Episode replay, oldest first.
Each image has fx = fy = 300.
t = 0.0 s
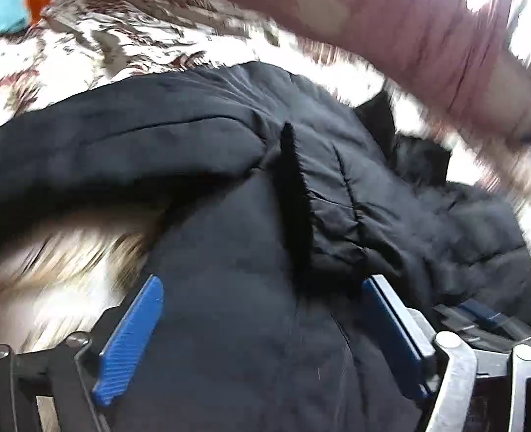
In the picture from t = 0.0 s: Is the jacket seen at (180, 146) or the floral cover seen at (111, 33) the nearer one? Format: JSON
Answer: {"estimate": "jacket"}
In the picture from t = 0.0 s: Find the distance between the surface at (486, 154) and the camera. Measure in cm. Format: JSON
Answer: {"estimate_cm": 106.9}
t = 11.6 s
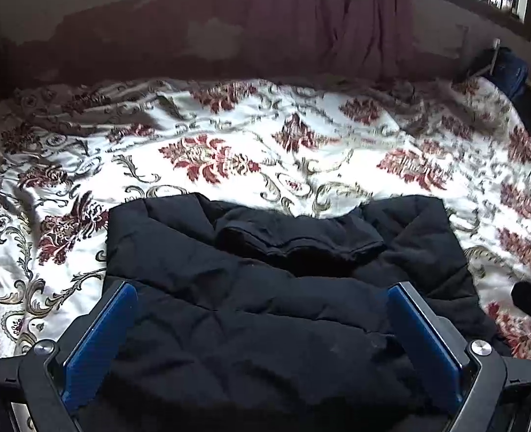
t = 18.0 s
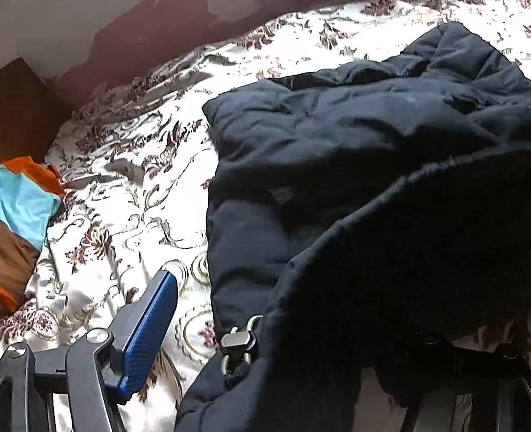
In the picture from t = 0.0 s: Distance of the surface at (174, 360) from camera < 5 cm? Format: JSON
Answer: {"estimate": false}
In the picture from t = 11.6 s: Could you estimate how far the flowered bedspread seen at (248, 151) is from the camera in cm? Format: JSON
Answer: {"estimate_cm": 60.9}
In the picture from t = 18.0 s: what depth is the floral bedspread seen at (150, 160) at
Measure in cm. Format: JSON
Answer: {"estimate_cm": 58.0}
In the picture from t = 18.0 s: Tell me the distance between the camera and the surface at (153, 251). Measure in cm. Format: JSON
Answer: {"estimate_cm": 33.1}
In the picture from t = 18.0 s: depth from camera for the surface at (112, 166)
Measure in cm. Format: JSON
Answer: {"estimate_cm": 74.7}
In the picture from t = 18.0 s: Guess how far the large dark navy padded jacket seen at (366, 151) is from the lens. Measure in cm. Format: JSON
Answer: {"estimate_cm": 27.2}
